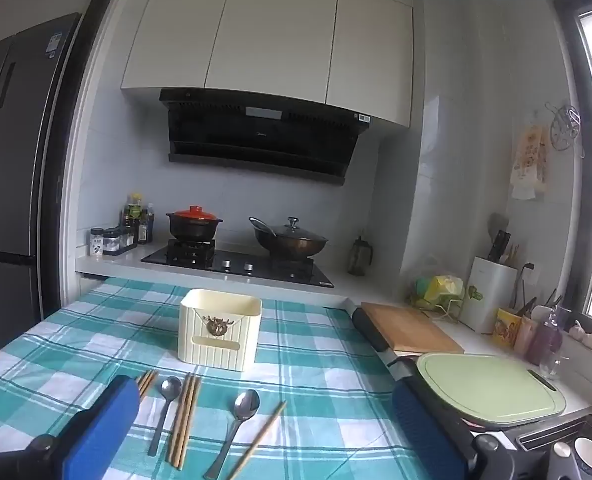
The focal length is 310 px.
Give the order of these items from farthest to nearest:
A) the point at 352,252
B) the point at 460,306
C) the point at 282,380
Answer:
the point at 352,252, the point at 460,306, the point at 282,380

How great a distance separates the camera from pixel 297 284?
1129 mm

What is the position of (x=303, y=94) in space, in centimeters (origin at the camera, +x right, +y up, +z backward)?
(4.4, 60.4, -116.8)

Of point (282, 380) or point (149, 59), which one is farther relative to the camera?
point (149, 59)

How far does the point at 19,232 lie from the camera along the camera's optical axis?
0.835 meters

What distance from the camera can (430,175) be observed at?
3.762ft

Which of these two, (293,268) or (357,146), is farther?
(357,146)

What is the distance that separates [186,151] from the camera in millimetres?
1402

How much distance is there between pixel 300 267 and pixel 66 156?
3.364ft

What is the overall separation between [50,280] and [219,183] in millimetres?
949

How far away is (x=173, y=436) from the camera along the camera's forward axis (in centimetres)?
34.3

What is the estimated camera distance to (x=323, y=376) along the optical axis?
2.006ft

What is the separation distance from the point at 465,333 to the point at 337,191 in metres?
0.984

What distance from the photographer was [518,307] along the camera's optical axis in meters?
0.840

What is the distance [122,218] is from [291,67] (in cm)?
105.7

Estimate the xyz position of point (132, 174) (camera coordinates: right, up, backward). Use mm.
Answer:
(-829, 366, -1407)

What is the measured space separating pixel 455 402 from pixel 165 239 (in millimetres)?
1496

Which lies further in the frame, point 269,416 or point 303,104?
point 303,104

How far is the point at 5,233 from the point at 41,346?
78.7 cm

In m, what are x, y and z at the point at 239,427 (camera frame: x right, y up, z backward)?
(-0.083, -0.288, -0.403)

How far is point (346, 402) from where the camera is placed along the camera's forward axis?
1.705 feet

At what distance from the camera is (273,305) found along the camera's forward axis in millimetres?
1005

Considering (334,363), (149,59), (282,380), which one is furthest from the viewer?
(149,59)
